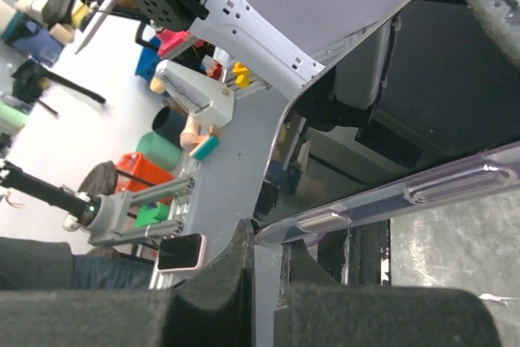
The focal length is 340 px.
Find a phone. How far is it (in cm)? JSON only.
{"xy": [180, 254], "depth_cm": 74.8}
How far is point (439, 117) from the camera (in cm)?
8.4
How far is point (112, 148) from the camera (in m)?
2.558
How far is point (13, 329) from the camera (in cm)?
3.2
